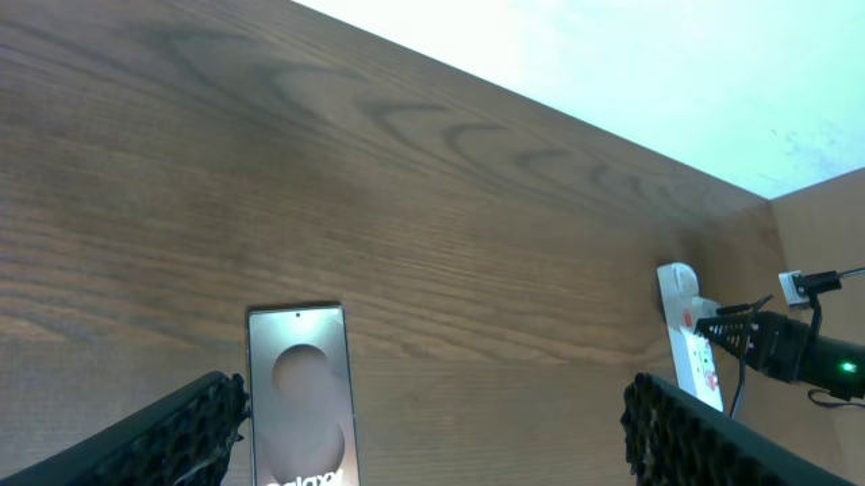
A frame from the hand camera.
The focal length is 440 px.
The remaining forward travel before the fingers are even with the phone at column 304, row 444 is 157 mm.
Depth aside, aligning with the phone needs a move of 98 mm left and 208 mm down.
